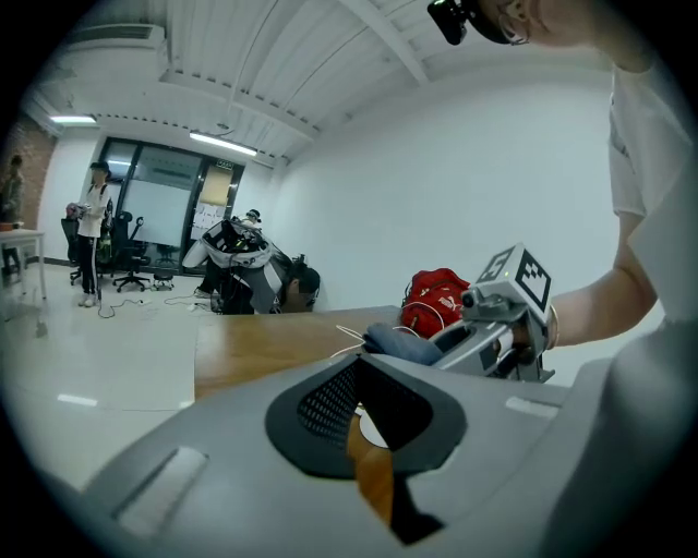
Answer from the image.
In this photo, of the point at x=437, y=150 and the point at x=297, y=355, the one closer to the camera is the point at x=297, y=355.
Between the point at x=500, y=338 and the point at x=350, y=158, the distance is 1.972 metres.
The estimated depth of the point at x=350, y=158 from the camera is 1.554 metres.
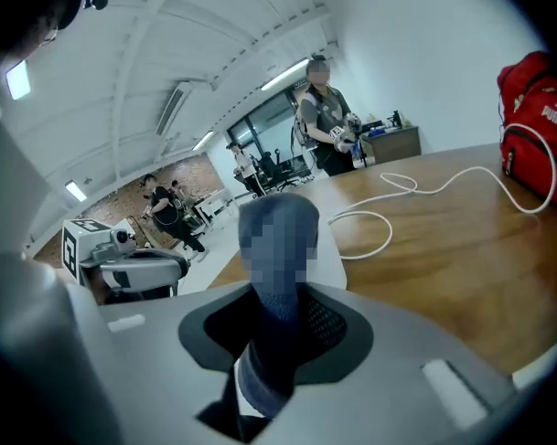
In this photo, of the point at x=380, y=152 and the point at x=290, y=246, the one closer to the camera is the point at x=290, y=246.
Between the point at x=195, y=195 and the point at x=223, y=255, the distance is 3.700 metres.
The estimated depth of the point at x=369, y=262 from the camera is 0.172 metres.
